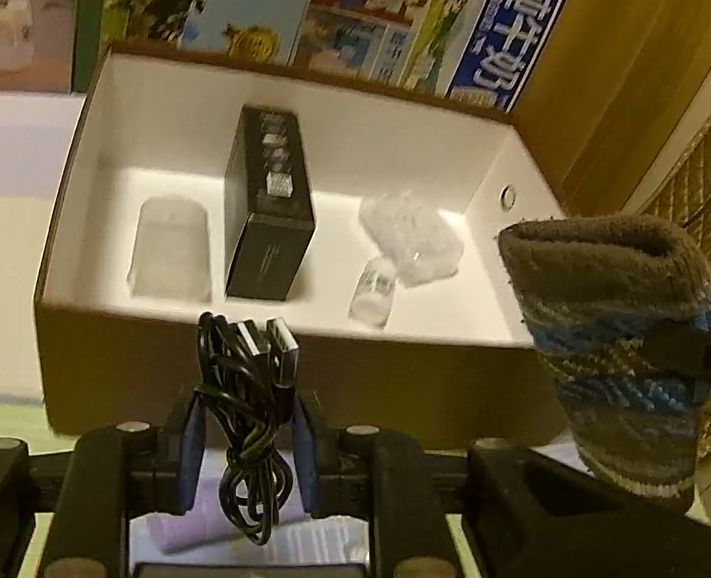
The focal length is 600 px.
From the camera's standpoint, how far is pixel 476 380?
314mm

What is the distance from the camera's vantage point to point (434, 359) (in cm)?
29.1

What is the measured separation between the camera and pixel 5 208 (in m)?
0.387

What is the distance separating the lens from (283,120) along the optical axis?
432 mm

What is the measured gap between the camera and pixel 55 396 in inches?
10.66

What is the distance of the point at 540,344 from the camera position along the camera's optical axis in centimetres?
25.2

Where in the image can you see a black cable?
(247, 391)

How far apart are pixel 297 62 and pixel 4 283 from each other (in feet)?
1.240

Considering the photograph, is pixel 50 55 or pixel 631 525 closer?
pixel 631 525

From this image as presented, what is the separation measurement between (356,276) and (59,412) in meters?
0.253

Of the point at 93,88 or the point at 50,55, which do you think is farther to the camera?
the point at 50,55

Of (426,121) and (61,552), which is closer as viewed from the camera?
(61,552)

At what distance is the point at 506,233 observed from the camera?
24.3cm

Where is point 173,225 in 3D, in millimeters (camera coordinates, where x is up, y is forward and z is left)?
(45, 410, 129)

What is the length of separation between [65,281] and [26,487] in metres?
0.246

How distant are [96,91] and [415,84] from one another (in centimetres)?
38.8

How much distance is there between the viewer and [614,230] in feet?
0.703

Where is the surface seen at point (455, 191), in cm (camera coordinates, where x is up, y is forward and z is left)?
(8.9, 54.6, -9.4)
